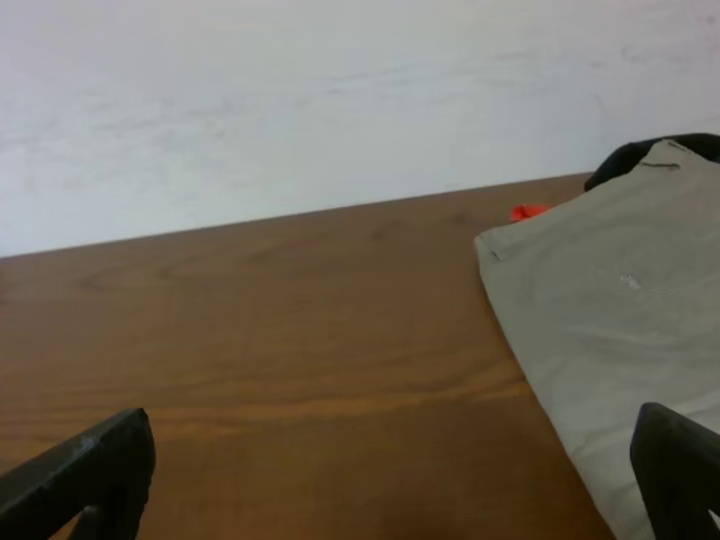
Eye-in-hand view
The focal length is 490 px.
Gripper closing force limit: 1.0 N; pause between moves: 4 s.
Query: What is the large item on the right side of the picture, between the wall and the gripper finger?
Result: It is a piece of greyish-beige fabric.
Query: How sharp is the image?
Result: It is a little soft, with fine details slightly blurred.
Query: Could you figure out which of the spot at (237, 329) and the spot at (653, 80) is farther away?
Result: Between the spot at (237, 329) and the spot at (653, 80), the object deeper in the scene is the spot at (653, 80).
Query: Say which is nearer to the lens: the spot at (446, 47) or the spot at (579, 221).
Result: Of the two, the spot at (446, 47) and the spot at (579, 221), the one nearest the camera is the spot at (579, 221).
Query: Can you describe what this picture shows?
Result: A brown wooden surface against a pale wall, with a greyish-beige piece of fabric on the right, something black and a bit of red behind it, and dark gripper fingers in the bottom corners.
Query: Is the distance from the camera to the dark cloth at pixel (641, 155) greater than the distance to the spot at (233, 98)?
Result: no
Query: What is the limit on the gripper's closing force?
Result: The closing force limit is 1.0 N.
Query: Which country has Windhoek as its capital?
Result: Namibia
